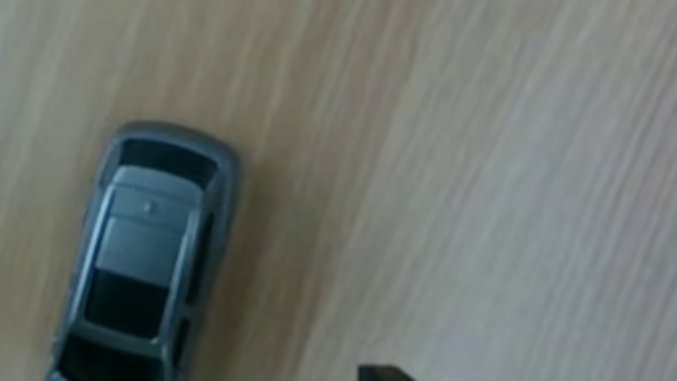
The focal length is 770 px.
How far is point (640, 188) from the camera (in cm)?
15.4
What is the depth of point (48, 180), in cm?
15.5
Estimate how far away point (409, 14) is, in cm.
15.1
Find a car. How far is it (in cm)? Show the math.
Location: (133, 299)
Endpoints: (71, 281), (205, 318)
Apparent size = √((205 - 71)² + (318 - 281)²) = 139 px
Actual size ≈ 2.6 cm
Distance from the camera = focal length · actual size / apparent size = 770 · 2.6 / 139 = 14.4 cm
